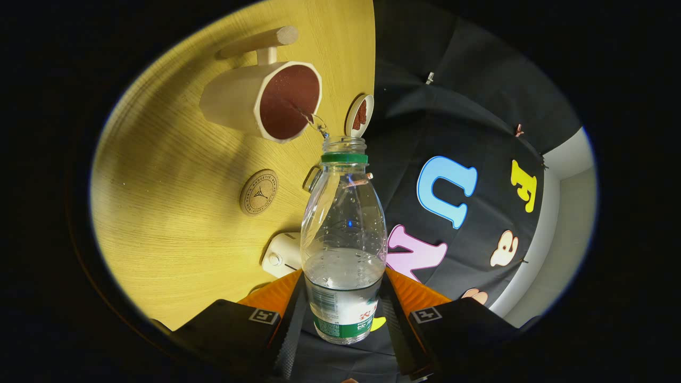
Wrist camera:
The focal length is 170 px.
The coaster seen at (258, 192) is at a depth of 263 millimeters.
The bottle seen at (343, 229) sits 98 millimeters from the camera.
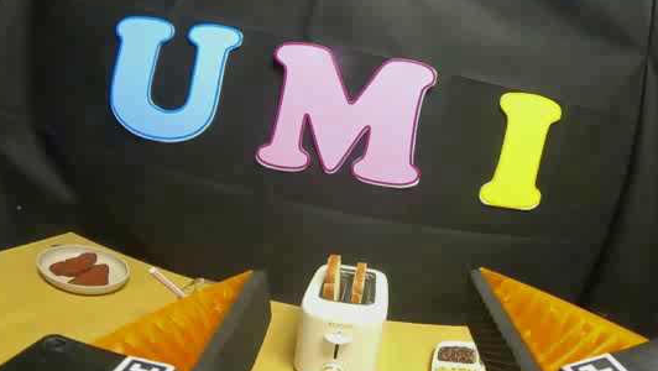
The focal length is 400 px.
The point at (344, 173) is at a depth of 809 millimeters.
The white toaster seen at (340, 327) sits 492 millimeters from the camera.
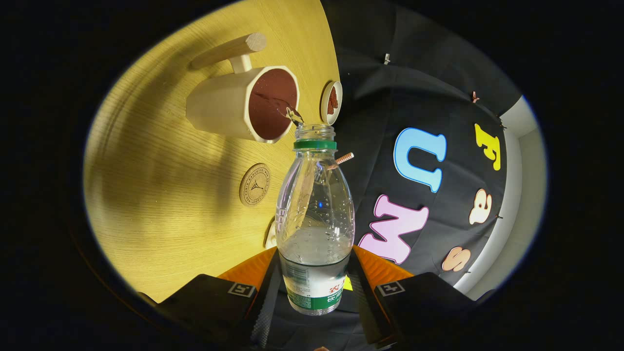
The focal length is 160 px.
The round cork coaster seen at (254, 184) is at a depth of 275 millimeters.
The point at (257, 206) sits 299 millimeters from the camera.
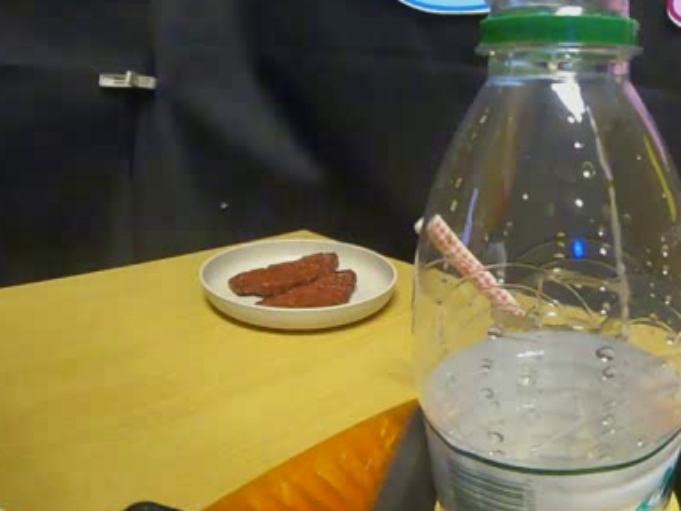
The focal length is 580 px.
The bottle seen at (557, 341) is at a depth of 94 millimeters.
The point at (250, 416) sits 389 millimeters from the camera.
